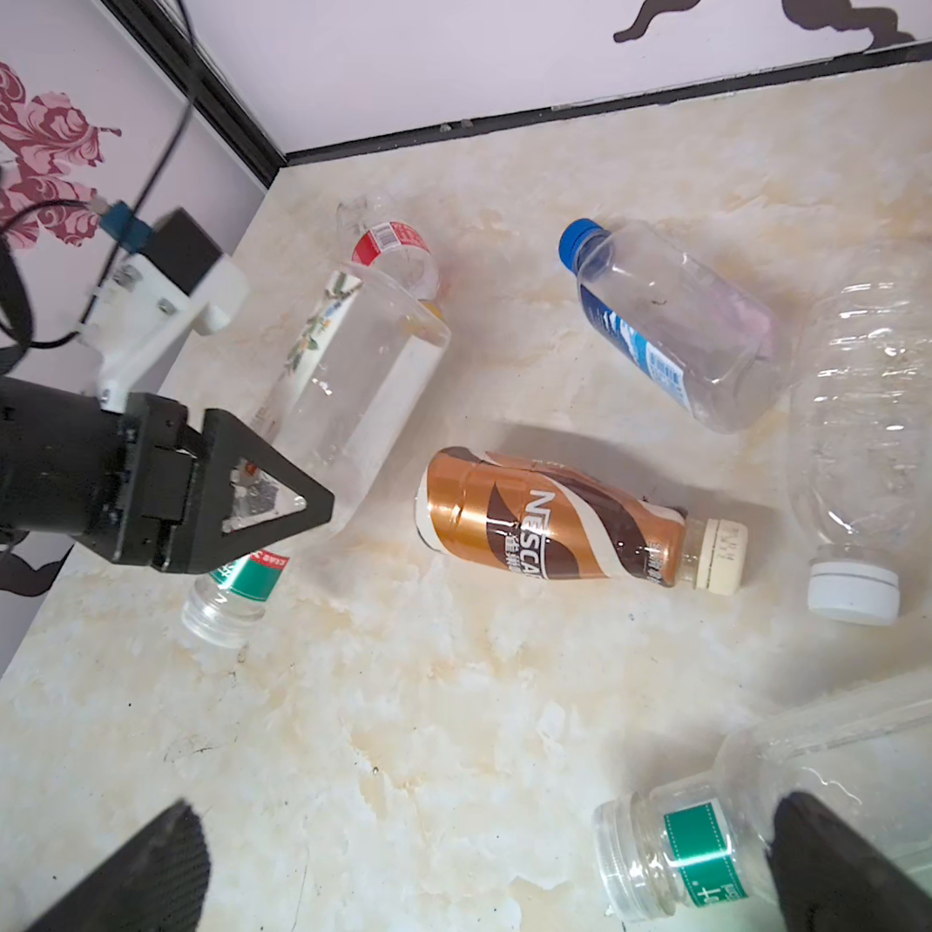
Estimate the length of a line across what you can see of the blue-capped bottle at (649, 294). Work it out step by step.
Actual size ≈ 16.2 cm
Opposite edges: (568, 227), (776, 399)
Size in pixels = √((776 − 568)² + (399 − 227)²) = 270 px
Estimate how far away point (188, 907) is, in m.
0.091
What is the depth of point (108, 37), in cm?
58.1
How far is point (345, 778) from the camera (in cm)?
34.4
